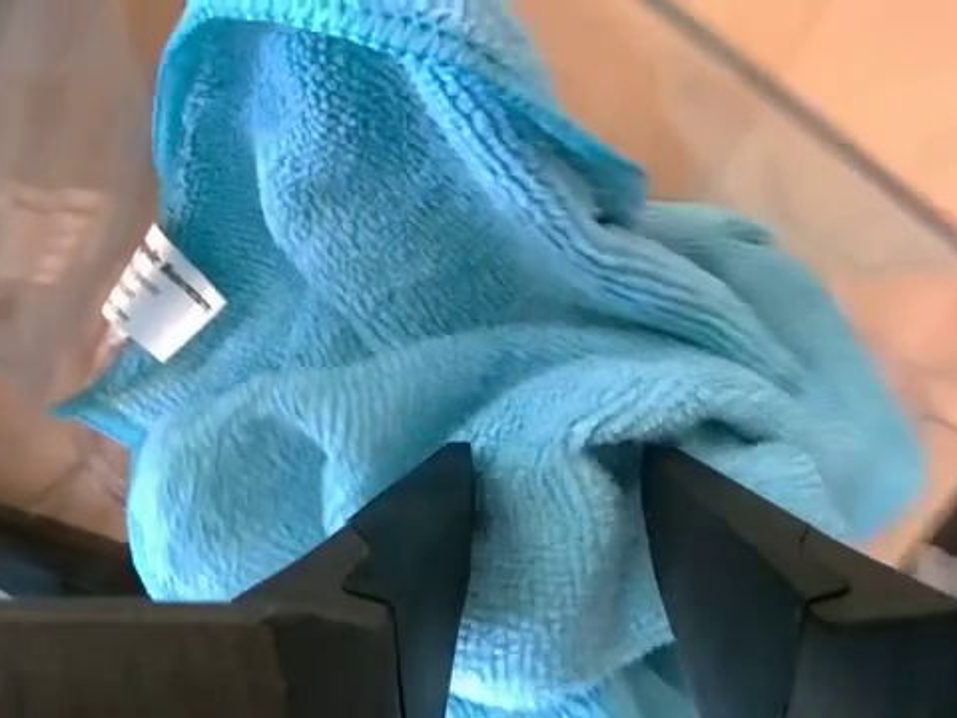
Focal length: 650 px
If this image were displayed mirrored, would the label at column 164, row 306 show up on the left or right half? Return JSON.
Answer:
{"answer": "right"}
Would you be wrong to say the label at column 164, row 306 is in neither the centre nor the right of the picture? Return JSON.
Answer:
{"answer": "no"}
